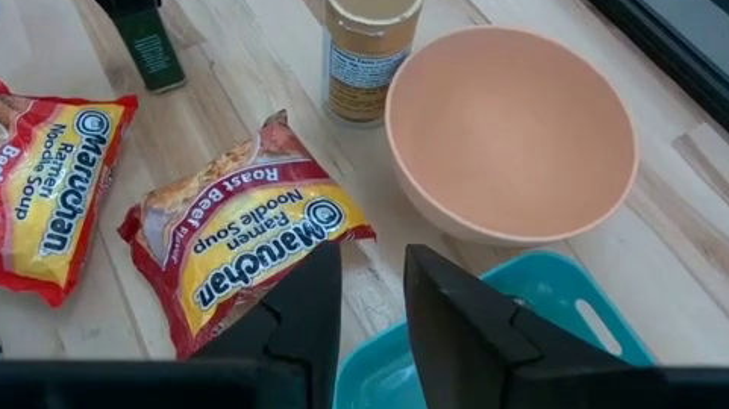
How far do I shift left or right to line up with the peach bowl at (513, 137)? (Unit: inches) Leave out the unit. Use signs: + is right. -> 4.7
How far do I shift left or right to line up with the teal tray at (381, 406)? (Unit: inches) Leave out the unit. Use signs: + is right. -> 0.7
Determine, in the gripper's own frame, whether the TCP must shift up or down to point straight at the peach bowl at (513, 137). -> down
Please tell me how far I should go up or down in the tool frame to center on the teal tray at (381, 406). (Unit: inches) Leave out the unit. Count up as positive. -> -6.3
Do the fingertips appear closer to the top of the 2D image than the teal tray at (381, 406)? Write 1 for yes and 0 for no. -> 1
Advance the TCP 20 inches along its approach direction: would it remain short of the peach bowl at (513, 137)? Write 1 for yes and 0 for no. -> 0
